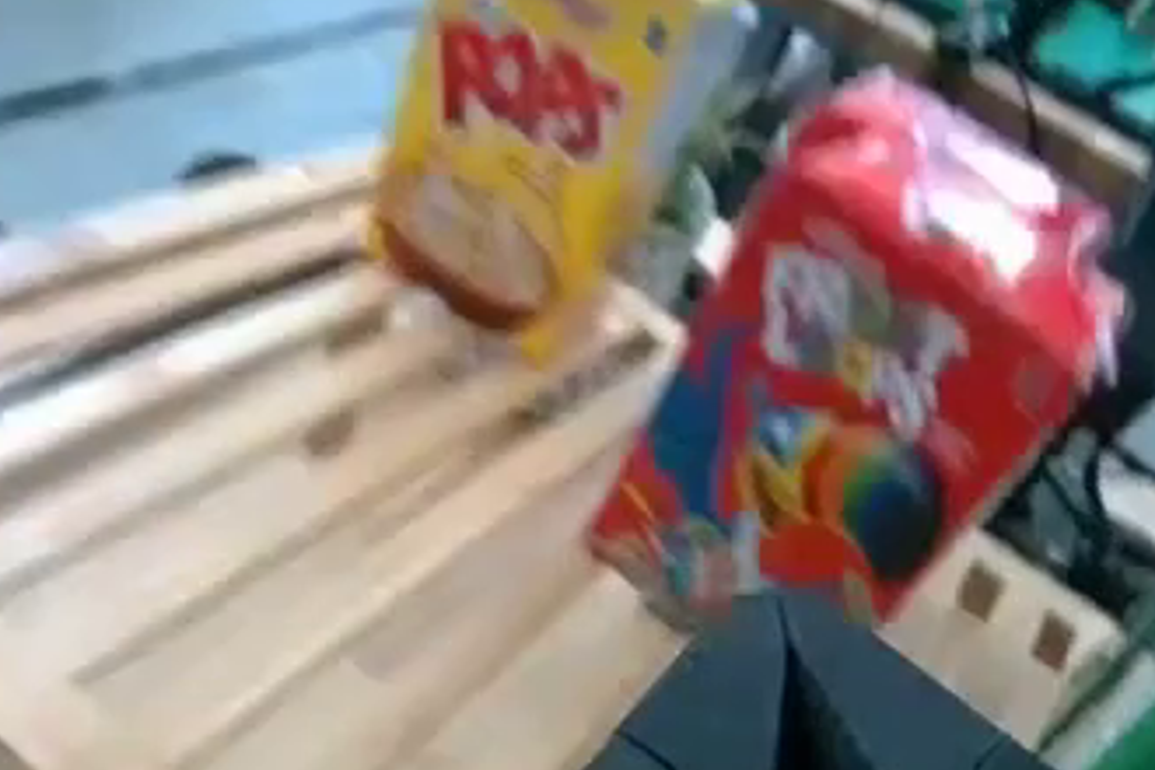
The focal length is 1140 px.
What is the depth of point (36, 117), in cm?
205.7
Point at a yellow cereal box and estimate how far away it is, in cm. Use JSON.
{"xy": [586, 26], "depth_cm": 29.7}
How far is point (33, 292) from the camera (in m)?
0.29
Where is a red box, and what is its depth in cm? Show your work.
Pixel: (904, 320)
Edges: (711, 299), (1007, 484)
Size in pixels = √((1007 − 711)² + (484 − 299)²) = 349 px
Real size ≈ 7.4 cm
Distance = focal length × real size ÷ size in pixels = 1140 × 7.4 ÷ 349 = 24.2 cm
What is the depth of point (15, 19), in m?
2.27
